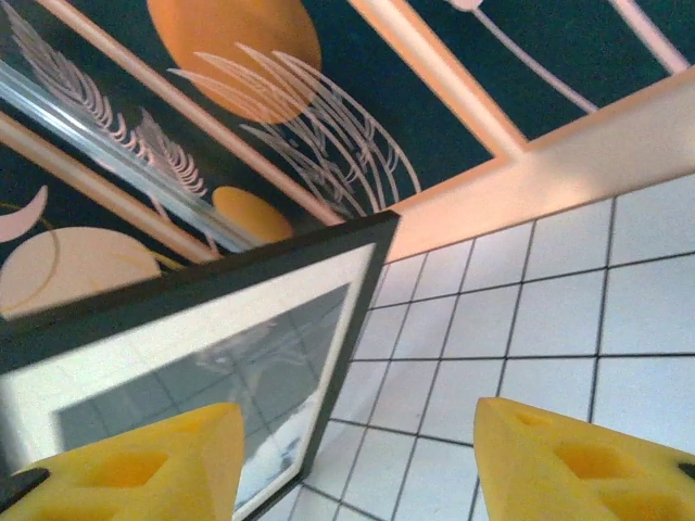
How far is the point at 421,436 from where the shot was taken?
0.50 meters

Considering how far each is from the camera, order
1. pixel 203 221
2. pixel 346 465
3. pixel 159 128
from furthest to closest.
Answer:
pixel 203 221 → pixel 159 128 → pixel 346 465

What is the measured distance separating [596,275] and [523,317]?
0.09m

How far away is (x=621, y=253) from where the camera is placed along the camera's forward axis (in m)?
0.44

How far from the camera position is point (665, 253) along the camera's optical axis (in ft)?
1.31

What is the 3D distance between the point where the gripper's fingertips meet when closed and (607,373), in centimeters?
37.2

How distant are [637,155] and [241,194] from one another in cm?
61.8

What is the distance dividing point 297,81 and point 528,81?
0.881ft

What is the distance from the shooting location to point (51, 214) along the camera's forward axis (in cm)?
75.4

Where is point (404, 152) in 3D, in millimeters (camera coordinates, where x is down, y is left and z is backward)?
(-147, -75, -560)

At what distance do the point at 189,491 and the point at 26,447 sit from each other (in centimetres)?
23.8

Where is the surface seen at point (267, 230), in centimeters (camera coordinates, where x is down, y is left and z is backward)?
(-7.1, 16.4, -88.5)

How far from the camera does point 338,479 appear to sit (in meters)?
0.57

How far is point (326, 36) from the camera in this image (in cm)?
46.0

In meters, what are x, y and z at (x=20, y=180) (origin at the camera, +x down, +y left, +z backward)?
(-0.147, 0.569, -0.739)

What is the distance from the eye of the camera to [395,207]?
66.3 cm

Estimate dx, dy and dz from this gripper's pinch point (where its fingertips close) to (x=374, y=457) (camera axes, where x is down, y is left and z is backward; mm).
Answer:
(211, -32, -452)

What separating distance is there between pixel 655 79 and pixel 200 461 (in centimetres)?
46.4

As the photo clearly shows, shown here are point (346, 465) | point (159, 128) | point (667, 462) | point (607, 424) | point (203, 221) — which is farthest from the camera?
point (203, 221)

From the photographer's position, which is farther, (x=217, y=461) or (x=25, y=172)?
(x=25, y=172)

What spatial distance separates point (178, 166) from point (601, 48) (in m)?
0.69

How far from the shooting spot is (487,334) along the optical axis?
0.52m

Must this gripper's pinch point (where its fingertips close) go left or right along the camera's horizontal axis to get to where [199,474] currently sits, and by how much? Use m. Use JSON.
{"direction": "left", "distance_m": 0.026}

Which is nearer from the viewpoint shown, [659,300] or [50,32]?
[659,300]

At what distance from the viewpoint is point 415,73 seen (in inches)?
17.99

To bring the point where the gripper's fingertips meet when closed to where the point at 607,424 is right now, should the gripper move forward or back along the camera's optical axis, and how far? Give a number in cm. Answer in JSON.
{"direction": "forward", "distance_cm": 26.2}

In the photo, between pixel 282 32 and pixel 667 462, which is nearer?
pixel 667 462
